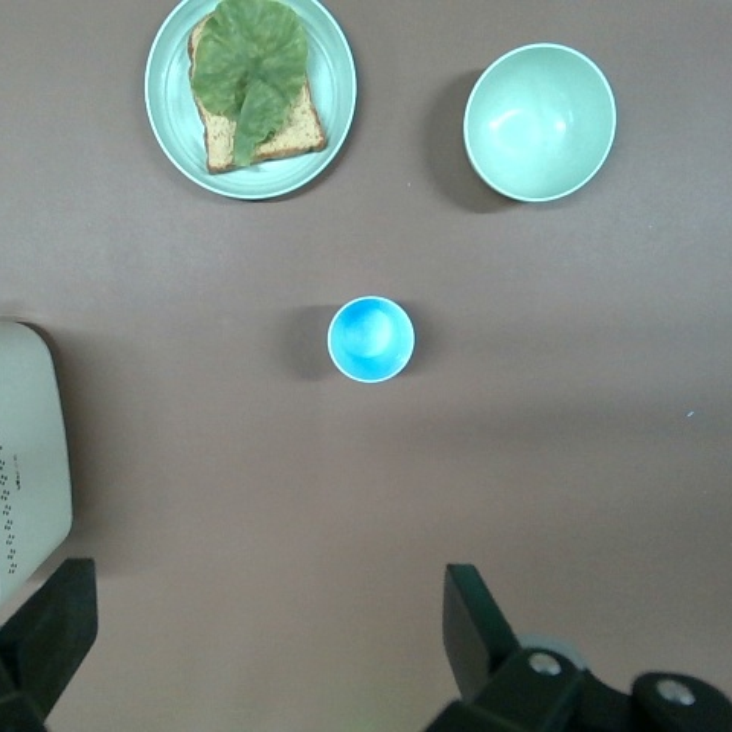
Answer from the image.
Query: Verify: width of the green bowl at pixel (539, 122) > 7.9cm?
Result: Yes
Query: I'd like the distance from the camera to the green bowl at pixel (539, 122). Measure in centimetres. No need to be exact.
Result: 56cm
